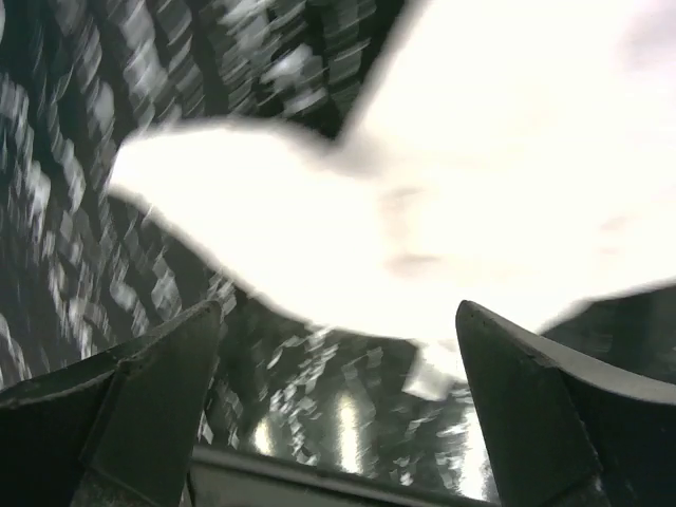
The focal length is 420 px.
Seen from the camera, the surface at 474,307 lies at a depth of 0.135 m.
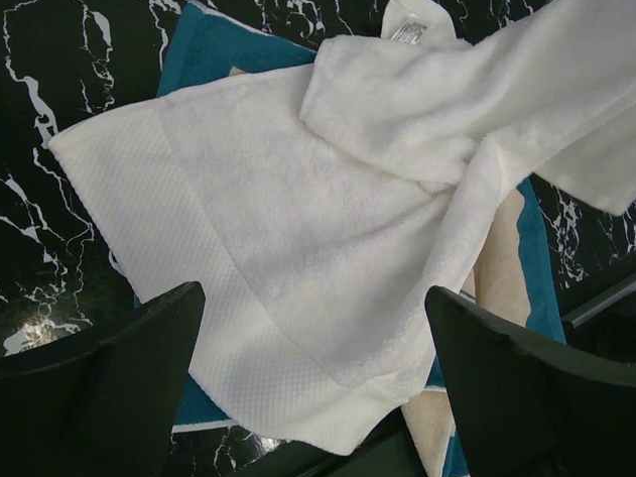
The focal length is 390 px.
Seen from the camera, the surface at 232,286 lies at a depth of 0.318 m.
